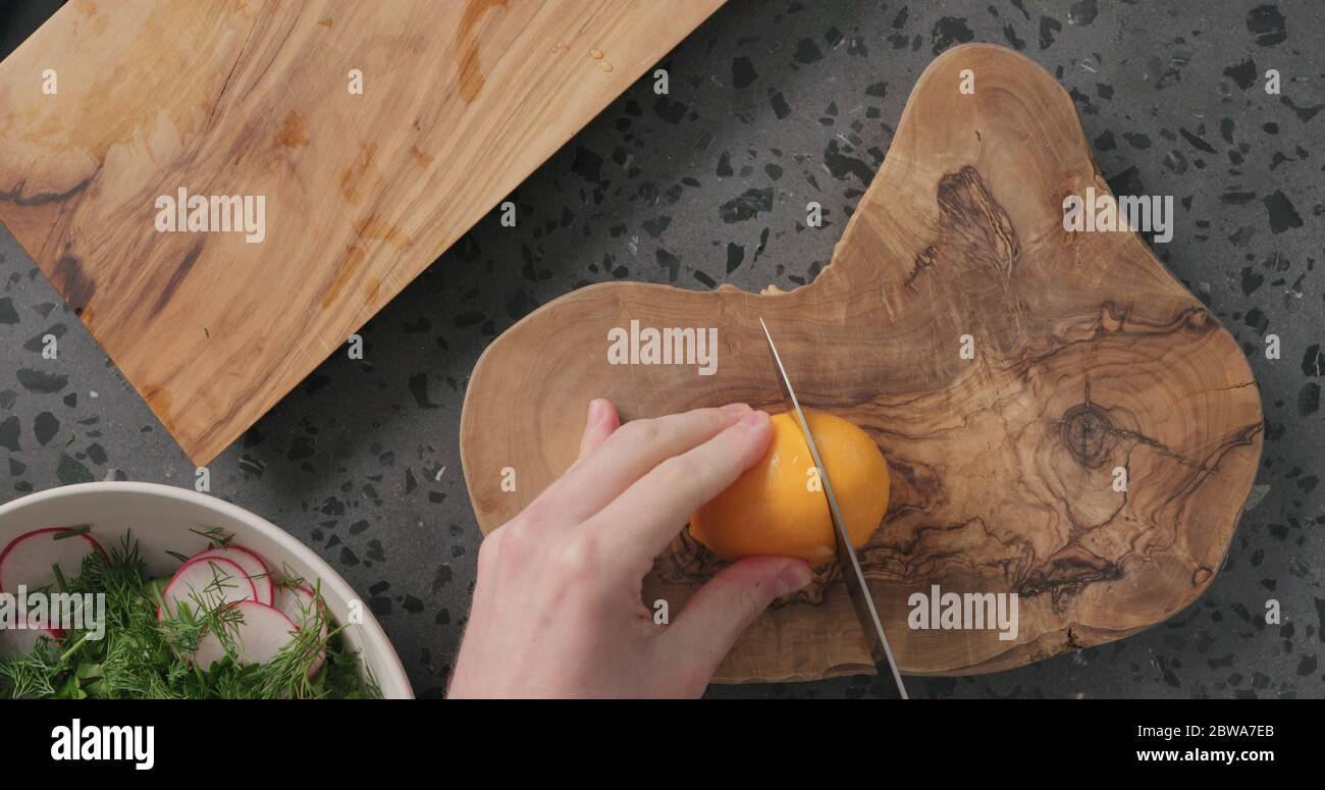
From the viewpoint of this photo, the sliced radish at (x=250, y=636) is 21.3 inches away.
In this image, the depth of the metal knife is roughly 19.7 inches.
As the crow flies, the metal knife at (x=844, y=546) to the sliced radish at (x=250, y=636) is 9.6 inches.
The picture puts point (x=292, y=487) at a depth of 23.5 inches.
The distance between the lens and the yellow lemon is 19.8 inches.
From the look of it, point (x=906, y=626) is 21.6 inches from the camera.
